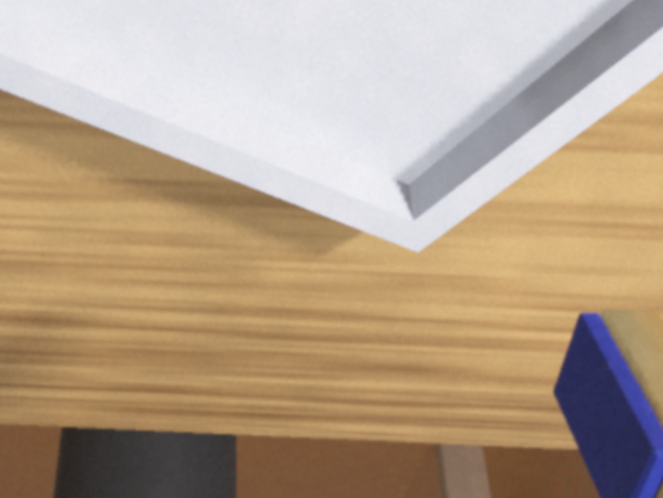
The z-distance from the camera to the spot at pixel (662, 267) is 22.1 cm.
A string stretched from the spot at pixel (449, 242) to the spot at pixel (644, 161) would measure 4.1 cm.
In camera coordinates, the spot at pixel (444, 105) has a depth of 16.9 cm.
